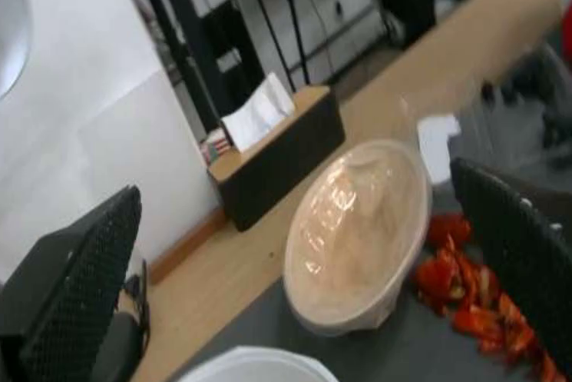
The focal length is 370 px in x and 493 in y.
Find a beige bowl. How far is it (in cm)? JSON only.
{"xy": [358, 240], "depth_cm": 43.4}
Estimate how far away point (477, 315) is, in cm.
32.4
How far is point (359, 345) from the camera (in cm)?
37.0
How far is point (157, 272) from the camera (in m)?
0.653
